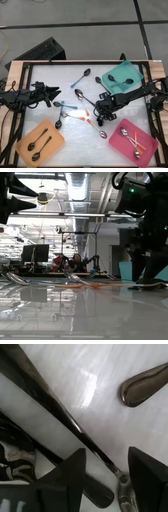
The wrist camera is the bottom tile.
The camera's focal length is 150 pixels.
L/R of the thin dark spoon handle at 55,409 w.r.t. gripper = Left.
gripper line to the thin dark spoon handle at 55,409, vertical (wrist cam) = 37 mm up.
